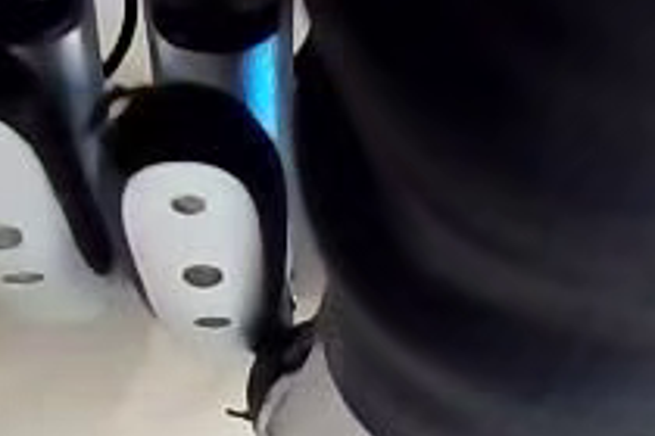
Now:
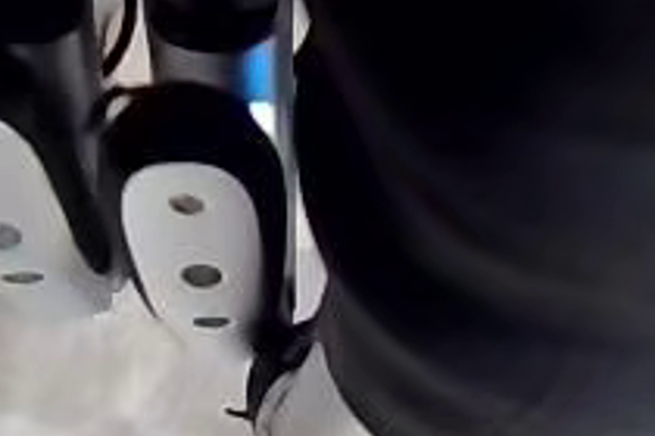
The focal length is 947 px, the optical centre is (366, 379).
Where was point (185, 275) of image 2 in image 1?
on the gripper
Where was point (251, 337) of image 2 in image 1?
on the gripper
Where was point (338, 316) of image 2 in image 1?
on the gripper
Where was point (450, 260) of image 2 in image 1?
on the gripper
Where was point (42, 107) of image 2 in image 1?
on the gripper
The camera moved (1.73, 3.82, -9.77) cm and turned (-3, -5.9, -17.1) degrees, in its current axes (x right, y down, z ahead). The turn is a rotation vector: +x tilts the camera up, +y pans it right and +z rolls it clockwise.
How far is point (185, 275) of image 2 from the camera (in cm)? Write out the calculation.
Same point in image 1: it moves with the camera, so can't triangulate
Estimated depth ≈ 12.2 cm
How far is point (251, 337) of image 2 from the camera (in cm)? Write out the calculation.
Same point in image 1: it moves with the camera, so can't triangulate
Estimated depth ≈ 13.6 cm
